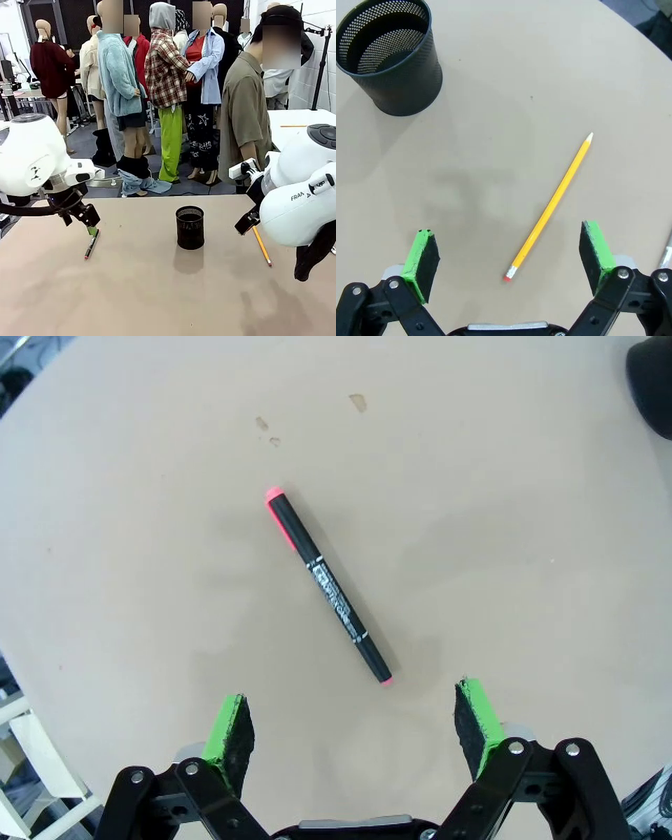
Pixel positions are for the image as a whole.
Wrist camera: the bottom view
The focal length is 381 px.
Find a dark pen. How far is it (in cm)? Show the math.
Position in the image: (327, 589)
Opposite edges: (270, 490), (386, 683)
Apparent size = sqrt((386 - 270)^2 + (683 - 490)^2) = 225 px
True size ≈ 13.5 cm
Depth = focal length * true size / apparent size = 381 * 13.5 / 225 = 22.9 cm
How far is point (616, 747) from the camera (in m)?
0.237
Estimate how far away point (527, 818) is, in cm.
25.4
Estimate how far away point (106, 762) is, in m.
0.265
